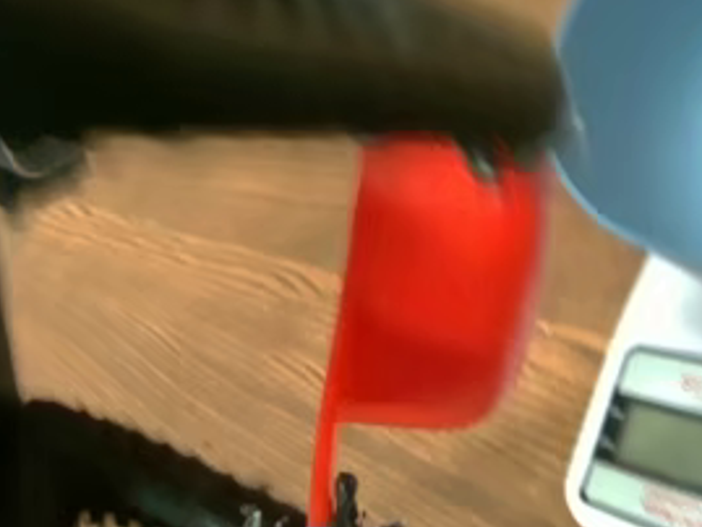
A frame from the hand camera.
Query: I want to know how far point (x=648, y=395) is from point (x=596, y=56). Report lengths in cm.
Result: Close to 10.9 cm.
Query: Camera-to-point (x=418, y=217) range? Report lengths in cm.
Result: That's 12.2 cm.
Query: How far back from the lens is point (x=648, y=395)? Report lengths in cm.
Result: Point (x=648, y=395) sits about 27.3 cm away.
